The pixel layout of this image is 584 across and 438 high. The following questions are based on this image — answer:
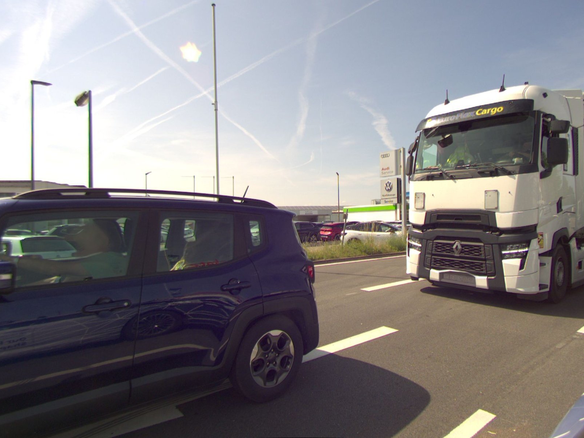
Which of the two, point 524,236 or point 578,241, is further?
point 578,241

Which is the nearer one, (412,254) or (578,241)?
(412,254)

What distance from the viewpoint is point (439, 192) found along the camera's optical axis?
6.73m

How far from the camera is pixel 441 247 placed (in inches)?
269

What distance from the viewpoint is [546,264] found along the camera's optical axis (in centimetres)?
595

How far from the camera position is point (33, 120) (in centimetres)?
1674

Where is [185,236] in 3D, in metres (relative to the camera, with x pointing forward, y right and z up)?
(2.62, -0.76, -0.12)

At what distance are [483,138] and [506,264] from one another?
10.1 feet

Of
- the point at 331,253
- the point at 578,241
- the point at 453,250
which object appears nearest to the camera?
the point at 453,250

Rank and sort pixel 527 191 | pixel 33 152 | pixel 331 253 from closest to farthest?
1. pixel 527 191
2. pixel 331 253
3. pixel 33 152

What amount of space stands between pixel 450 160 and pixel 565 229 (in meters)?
2.52

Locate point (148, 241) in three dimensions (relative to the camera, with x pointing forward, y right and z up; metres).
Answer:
(2.47, -0.96, -0.15)

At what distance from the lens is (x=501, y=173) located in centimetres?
588

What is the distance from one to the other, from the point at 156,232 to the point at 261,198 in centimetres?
109

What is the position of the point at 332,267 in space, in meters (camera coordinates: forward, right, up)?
(10.62, 1.19, -1.36)

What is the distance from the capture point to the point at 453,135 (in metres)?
7.94

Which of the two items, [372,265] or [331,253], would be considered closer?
[372,265]

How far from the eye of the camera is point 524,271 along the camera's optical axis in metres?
5.64

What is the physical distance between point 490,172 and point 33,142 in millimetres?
18632

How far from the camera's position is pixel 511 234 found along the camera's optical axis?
576 cm

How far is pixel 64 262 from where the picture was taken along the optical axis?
2.40m

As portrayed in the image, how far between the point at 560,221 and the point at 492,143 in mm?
2382

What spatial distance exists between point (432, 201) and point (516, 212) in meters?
1.46
